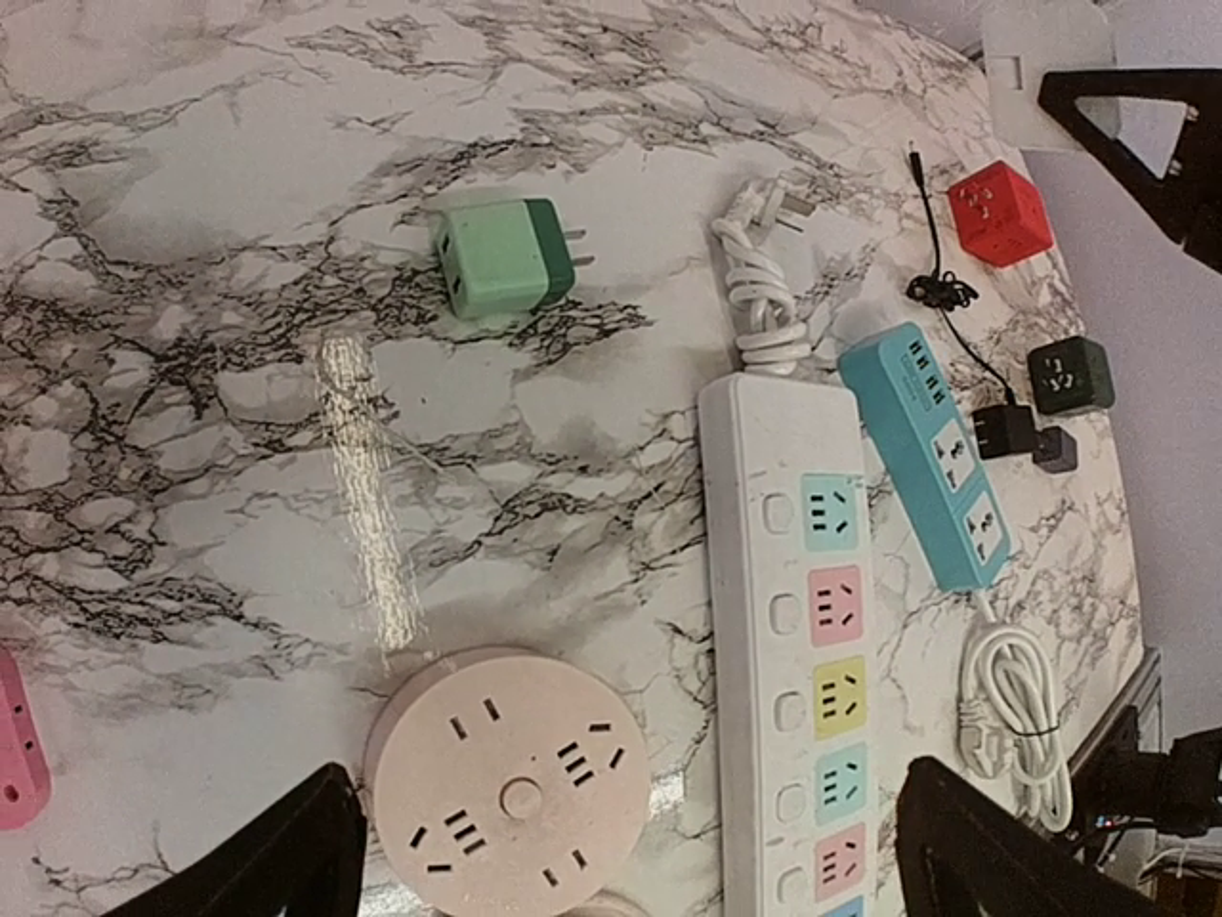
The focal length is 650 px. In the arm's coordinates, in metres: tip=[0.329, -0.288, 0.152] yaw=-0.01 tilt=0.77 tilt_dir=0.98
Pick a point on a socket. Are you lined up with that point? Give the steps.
Socket: pixel (837, 621)
Going straight down, the gripper lands at: (460, 700)
Offset right in the picture: about 0.165 m
Offset up in the picture: about 0.020 m
Picture right, in the arm's axes = (cos(yaw), sin(yaw)) = (cos(-0.01), sin(-0.01)) = (1.000, -0.010)
Picture up, in the arm's axes = (-sin(yaw), cos(yaw)) = (0.010, 1.000)
Move = offset right * picture right + offset up * picture up = 0.165 * (1.000, -0.010) + 0.020 * (0.010, 1.000) = (0.165, 0.018) m
Goal = tip + move = (0.329, -0.288) + (0.165, 0.018) = (0.494, -0.270) m
Distance to move = sqrt(0.165^2 + 0.018^2) = 0.166 m
Lined up (within 0.02 m)? 0.166 >= 0.02, so no
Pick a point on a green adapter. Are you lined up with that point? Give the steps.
Green adapter: pixel (506, 262)
Going straight down, the gripper lands at: (460, 700)
Offset right in the picture: about 0.012 m
Offset up in the picture: about 0.156 m
Picture right, in the arm's axes = (cos(yaw), sin(yaw)) = (cos(-0.01), sin(-0.01)) = (1.000, -0.010)
Picture up, in the arm's axes = (-sin(yaw), cos(yaw)) = (0.010, 1.000)
Move = offset right * picture right + offset up * picture up = 0.012 * (1.000, -0.010) + 0.156 * (0.010, 1.000) = (0.014, 0.156) m
Goal = tip + move = (0.329, -0.288) + (0.014, 0.156) = (0.343, -0.132) m
Distance to move = sqrt(0.014^2 + 0.156^2) = 0.157 m
Lined up (within 0.02 m)? 0.157 >= 0.02, so no
